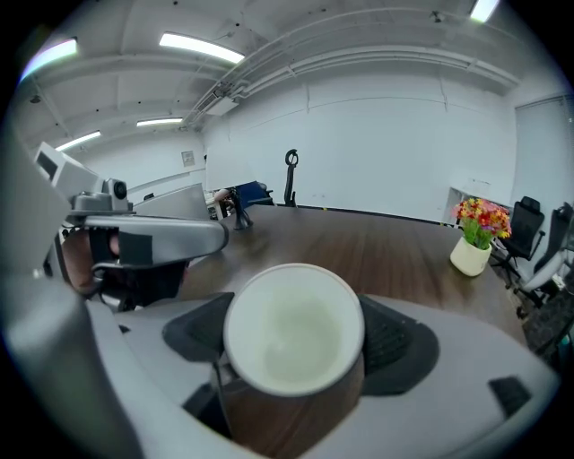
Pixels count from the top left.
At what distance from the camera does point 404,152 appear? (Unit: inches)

65.6 inches

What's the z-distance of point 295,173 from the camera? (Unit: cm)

285.5 centimetres

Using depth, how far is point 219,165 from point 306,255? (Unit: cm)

43.8 centimetres

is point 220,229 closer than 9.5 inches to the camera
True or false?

true

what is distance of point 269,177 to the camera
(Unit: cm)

325.6 centimetres

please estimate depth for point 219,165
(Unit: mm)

432 millimetres

